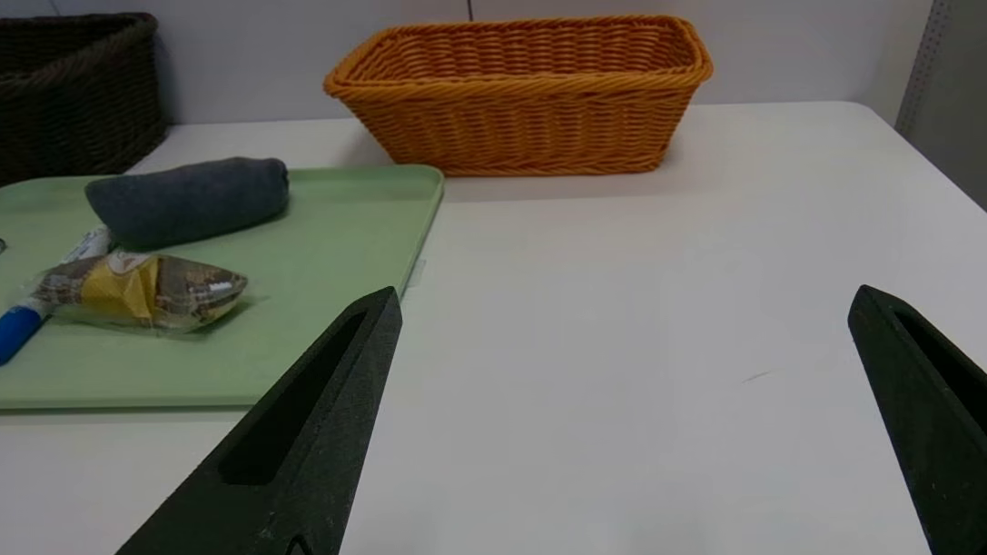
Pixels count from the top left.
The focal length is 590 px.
How wide must the gripper open to fit around the grey cloth?
51 mm
Can you measure the grey cloth near (190, 203) to the blue cap near (20, 321)?
120 mm
Need to know the nearer one: the dark basket or the blue cap.
the blue cap
